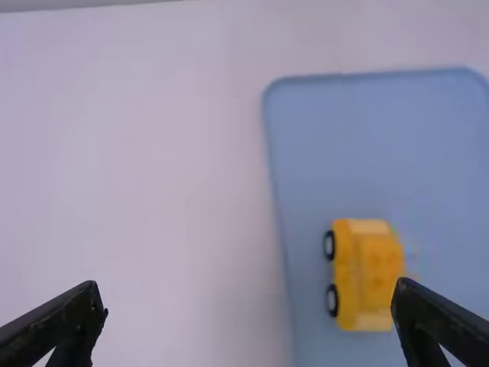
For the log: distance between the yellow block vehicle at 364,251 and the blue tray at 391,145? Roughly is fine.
The vector from the yellow block vehicle at 364,251 to the blue tray at 391,145 has a length of 15 cm.
